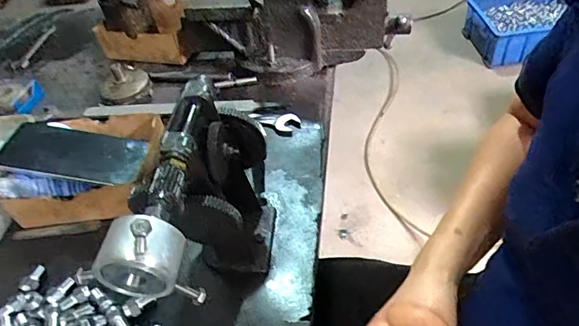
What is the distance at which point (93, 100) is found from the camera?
0.650 m

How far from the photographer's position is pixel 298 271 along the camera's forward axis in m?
0.428

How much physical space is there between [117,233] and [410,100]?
1413mm

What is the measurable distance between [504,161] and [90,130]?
0.482 meters

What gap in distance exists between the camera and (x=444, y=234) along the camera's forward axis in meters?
0.371

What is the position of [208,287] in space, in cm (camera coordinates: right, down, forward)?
(-7.6, 11.8, 41.3)

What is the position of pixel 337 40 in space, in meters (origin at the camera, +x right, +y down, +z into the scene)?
(0.072, -0.184, 0.655)

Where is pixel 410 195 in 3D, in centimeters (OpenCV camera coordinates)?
(35.2, 9.5, 126.8)

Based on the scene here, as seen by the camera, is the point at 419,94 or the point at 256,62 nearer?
the point at 256,62

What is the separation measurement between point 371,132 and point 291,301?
1091mm

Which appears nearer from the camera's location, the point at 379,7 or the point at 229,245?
the point at 229,245

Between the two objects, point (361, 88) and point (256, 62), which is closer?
point (256, 62)

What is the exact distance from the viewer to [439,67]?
5.492 ft

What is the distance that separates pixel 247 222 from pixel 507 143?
26.6 cm

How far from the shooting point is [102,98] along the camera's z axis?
643 mm

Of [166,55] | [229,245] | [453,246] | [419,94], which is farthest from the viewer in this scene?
[419,94]

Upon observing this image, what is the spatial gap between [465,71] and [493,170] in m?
1.363

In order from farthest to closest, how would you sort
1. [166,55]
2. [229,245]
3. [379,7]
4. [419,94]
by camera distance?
1. [419,94]
2. [166,55]
3. [379,7]
4. [229,245]

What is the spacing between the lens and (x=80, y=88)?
2.317ft

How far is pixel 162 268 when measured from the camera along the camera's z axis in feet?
0.807

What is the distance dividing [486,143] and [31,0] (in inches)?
99.71

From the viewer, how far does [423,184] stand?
129.0 cm

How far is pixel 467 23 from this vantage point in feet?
5.885
